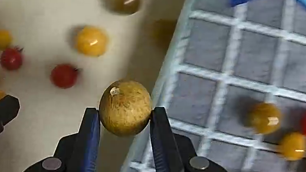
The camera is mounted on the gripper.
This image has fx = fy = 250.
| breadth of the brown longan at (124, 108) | 2.5 cm |
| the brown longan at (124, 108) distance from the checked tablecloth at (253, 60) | 11.5 cm |
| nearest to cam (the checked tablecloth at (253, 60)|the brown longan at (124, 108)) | The brown longan |
